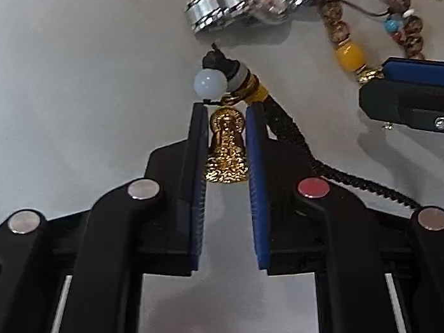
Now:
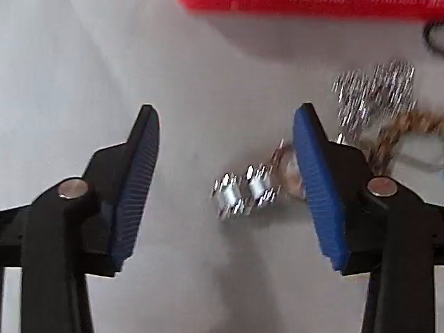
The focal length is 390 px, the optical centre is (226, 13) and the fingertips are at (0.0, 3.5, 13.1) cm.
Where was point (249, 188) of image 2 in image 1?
out of view
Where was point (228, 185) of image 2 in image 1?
out of view
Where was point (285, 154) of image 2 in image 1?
out of view
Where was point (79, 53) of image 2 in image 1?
out of view
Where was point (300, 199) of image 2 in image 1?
[270, 17]
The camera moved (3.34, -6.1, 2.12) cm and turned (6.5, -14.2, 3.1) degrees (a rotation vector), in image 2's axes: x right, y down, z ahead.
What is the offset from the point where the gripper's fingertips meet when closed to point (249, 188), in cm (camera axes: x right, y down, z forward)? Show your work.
Same point in image 1: out of view, so can't triangulate
Depth ≈ 15.2 cm
Right of the camera ≈ 1.0 cm
Down from the camera ≈ 7.3 cm
Offset = (right, down, depth) - fingertips = (1.0, 7.3, 15.2) - (0.0, 3.5, 13.1) = (1.0, 3.8, 2.1) cm
Is that point where the fingertips would close? no
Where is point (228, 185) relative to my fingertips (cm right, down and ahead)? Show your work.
Same point in image 1: out of view, so can't triangulate
Depth ≈ 15.3 cm
Right of the camera ≈ 0.1 cm
Down from the camera ≈ 7.3 cm
Offset = (right, down, depth) - fingertips = (0.1, 7.3, 15.3) - (0.0, 3.5, 13.1) = (0.1, 3.8, 2.2) cm
Is that point where the fingertips would close? no
